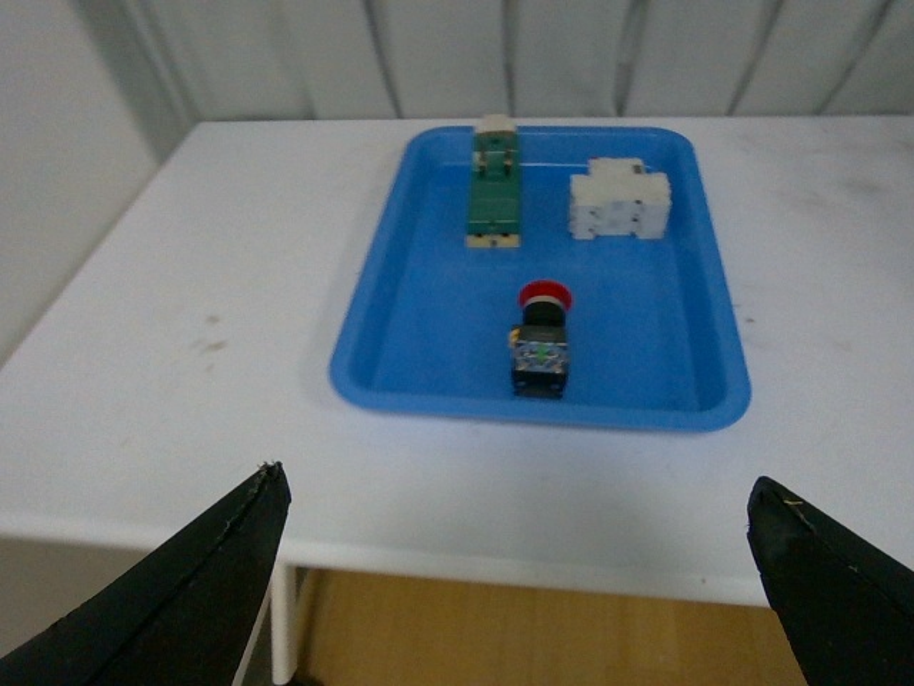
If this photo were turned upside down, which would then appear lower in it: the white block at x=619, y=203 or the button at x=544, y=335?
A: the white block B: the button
A
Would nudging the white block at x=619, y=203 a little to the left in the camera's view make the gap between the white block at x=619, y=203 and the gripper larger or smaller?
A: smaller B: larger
A
